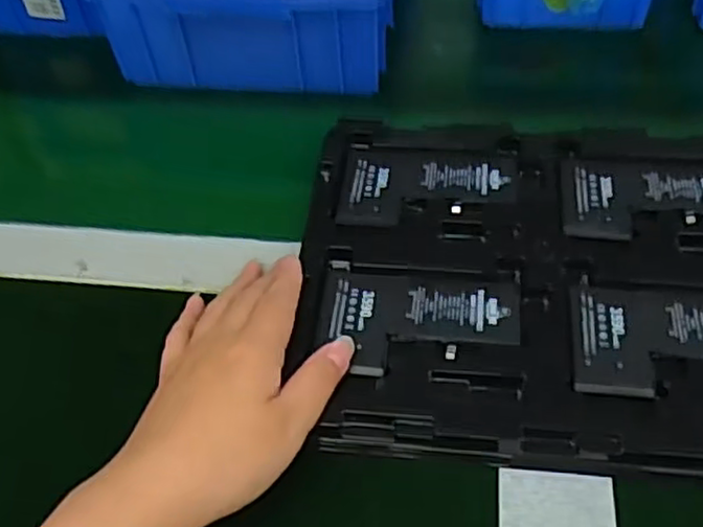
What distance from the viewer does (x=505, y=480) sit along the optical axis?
335mm

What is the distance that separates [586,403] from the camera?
0.336 meters

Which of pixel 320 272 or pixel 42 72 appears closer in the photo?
pixel 320 272

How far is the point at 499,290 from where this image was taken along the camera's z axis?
382mm

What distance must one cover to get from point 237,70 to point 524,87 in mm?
251

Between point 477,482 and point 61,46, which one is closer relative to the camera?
point 477,482

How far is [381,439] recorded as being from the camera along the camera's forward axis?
12.90 inches

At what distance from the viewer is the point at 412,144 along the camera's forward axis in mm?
463

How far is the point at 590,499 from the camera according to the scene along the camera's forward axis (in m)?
0.326

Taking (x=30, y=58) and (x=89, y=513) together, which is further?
(x=30, y=58)

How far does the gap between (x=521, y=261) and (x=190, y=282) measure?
18.9cm

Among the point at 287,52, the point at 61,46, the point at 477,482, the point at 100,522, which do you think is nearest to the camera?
the point at 100,522

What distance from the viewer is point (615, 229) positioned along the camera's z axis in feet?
1.323

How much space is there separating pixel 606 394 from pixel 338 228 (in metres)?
0.169

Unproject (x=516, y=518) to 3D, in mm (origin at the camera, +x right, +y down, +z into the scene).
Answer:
(73, 113, 323)

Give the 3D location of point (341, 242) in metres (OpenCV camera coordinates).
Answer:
(-0.006, -0.012, 0.409)

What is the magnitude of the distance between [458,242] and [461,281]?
0.028 m

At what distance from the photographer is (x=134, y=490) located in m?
0.287

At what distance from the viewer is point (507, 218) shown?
1.356ft

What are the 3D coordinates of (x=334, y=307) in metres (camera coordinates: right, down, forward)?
(-0.009, 0.023, 0.380)

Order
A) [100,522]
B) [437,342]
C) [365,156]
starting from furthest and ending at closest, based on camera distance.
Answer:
[365,156] → [437,342] → [100,522]

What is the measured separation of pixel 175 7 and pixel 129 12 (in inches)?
1.29

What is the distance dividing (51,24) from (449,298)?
42.6 cm
